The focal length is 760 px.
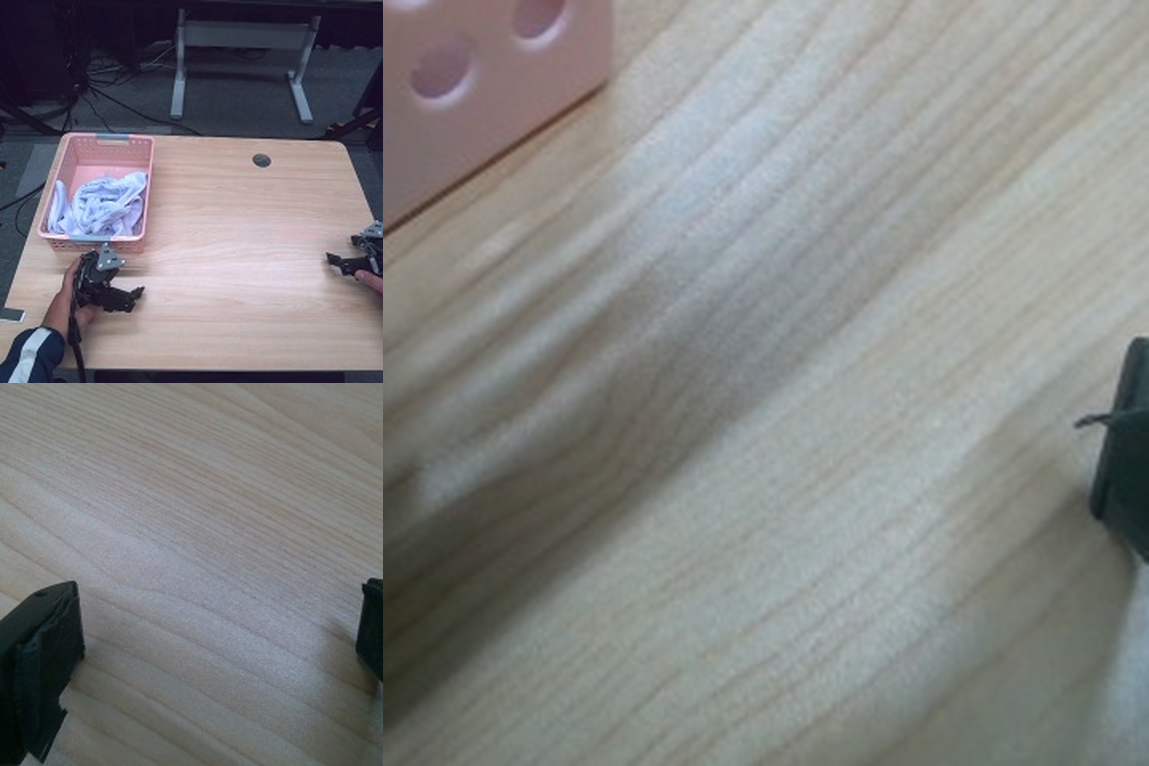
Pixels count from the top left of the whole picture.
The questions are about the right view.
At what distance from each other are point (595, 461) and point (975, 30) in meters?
0.10

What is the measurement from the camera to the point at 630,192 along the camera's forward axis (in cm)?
11.0

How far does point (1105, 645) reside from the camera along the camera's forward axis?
0.10 metres

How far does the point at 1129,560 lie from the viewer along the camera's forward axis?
100 millimetres

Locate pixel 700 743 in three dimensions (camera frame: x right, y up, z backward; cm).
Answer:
(-0.7, -4.0, -8.3)

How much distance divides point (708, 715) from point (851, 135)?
85mm

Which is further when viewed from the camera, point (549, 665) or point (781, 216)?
point (781, 216)

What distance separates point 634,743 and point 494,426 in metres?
0.04

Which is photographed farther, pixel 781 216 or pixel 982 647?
pixel 781 216

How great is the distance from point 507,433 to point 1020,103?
9.5cm

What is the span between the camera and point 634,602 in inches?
3.49

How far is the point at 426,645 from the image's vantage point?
0.275 ft

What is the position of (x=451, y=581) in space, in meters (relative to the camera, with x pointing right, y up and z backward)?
(-0.038, -0.024, -0.087)

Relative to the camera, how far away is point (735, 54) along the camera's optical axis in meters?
0.12

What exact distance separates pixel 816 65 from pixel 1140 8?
5.9 cm

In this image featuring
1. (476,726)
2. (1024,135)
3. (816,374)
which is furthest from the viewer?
(1024,135)

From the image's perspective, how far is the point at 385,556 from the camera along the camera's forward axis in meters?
0.09

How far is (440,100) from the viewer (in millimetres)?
90

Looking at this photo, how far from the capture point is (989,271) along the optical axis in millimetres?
113

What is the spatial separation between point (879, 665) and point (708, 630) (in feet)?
0.07

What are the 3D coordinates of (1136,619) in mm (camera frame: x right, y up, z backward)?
(43, -28, -97)

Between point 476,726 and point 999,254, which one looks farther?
point 999,254

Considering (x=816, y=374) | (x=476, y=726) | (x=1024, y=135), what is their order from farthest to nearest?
(x=1024, y=135), (x=816, y=374), (x=476, y=726)
